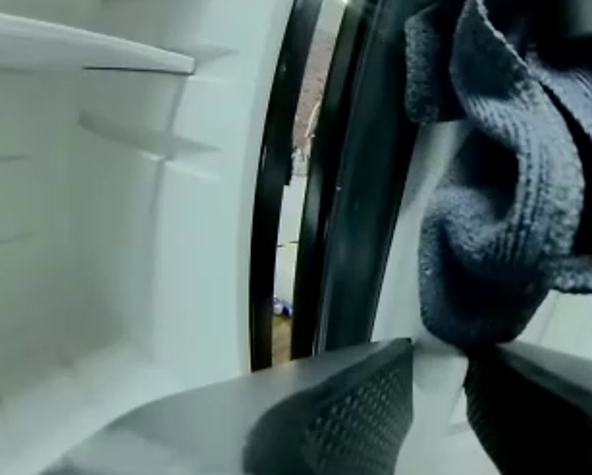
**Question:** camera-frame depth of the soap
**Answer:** I don't see the soap anywhere in the frame.

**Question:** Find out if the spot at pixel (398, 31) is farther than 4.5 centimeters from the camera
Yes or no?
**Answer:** Yes

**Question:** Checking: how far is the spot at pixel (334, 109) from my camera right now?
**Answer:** 9.6 centimeters

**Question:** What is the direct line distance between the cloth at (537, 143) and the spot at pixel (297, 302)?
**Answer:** 10.7 centimeters

